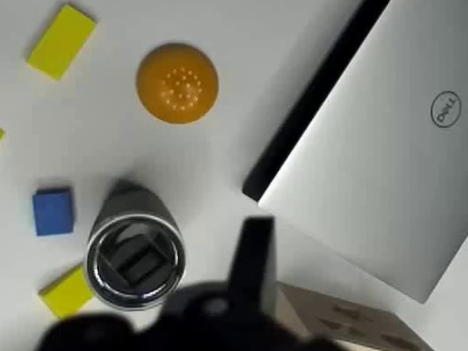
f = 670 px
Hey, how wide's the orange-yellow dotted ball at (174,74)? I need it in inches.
around 2.7 inches
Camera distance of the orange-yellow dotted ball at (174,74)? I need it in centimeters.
around 58.2 centimeters
